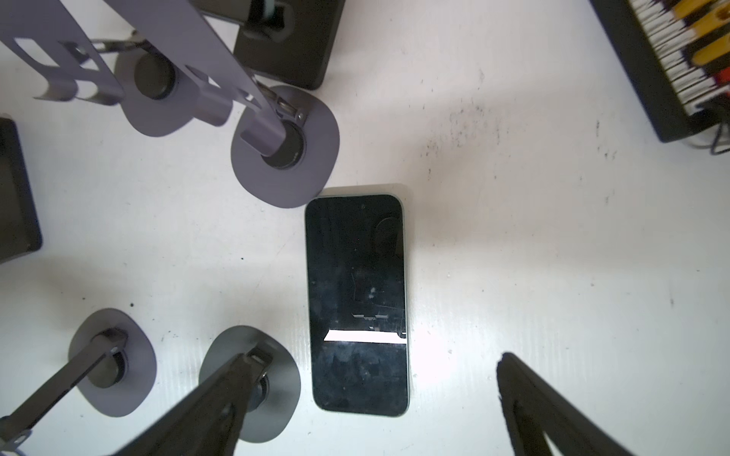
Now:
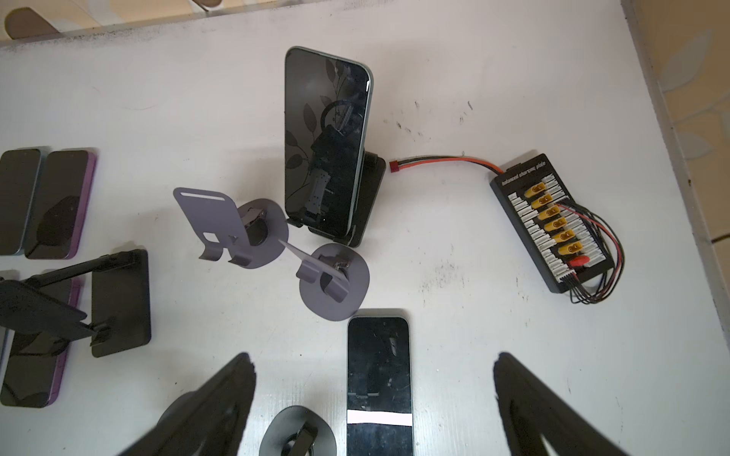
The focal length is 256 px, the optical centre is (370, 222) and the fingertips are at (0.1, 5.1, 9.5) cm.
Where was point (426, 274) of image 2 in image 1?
[433, 126]
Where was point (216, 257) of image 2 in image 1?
[69, 97]
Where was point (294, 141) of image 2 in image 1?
out of view
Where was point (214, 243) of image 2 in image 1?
[53, 69]
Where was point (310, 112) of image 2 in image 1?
out of view
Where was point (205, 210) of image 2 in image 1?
out of view
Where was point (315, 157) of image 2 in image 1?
out of view
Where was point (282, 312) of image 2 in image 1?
[210, 199]
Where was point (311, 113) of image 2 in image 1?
out of view
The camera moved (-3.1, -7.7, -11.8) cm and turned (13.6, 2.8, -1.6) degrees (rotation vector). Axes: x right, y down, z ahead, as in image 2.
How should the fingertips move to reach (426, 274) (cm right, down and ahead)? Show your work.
Match in image 1: (433, 126)
Lens distortion: small, but non-square pixels can throw off triangulation
Depth by eye ≈ 31.1 cm
Right of the camera ≈ 6.7 cm
Down from the camera ≈ 5.9 cm
Offset = (right, down, depth) - fingertips = (6.7, 5.9, 31.1) - (0.1, 5.1, 9.5) = (6.6, 0.8, 21.6) cm
Is that point where the fingertips would close? no
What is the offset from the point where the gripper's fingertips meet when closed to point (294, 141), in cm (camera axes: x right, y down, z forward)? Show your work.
Match in image 1: out of view, so can't triangulate
Depth by eye ≈ 22.4 cm
Right of the camera ≈ -6.7 cm
Down from the camera ≈ -6.6 cm
Offset = (right, down, depth) - fingertips = (-6.7, -6.6, 22.4) - (0.1, 5.1, 9.5) = (-6.8, -11.7, 12.9) cm
Is that point where the fingertips would close? no
